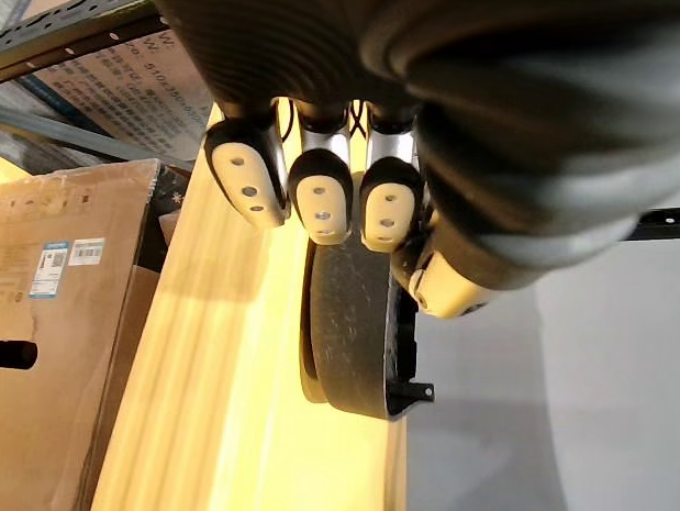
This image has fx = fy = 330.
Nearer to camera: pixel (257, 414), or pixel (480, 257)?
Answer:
pixel (480, 257)
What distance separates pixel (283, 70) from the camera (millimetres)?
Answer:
approximately 70 millimeters
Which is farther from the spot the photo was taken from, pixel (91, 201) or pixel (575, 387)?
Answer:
pixel (575, 387)
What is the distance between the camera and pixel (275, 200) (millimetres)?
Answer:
approximately 108 millimeters
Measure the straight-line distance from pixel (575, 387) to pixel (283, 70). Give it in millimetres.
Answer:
approximately 887 millimeters
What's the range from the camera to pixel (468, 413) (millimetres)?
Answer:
approximately 733 millimeters
